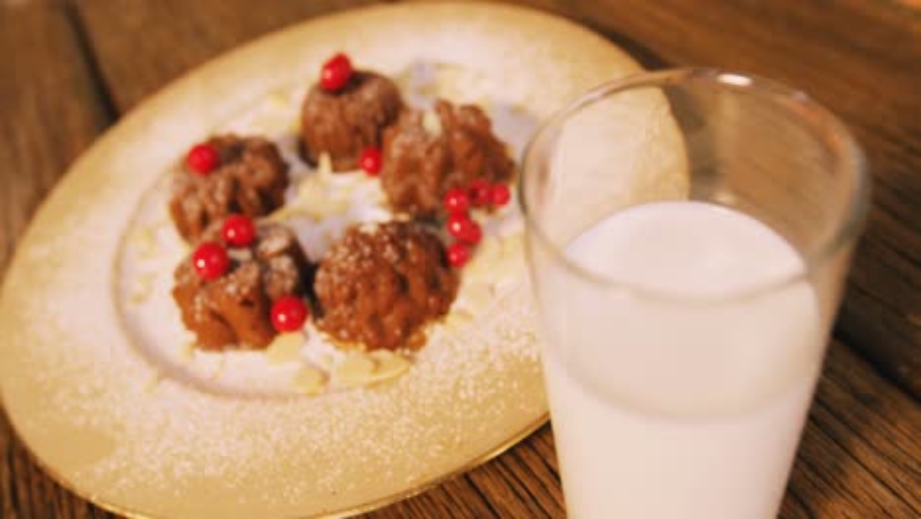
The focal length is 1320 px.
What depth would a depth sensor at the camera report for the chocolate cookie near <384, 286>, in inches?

around 17.9 inches

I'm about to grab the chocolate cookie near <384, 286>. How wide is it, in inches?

around 1.7 inches

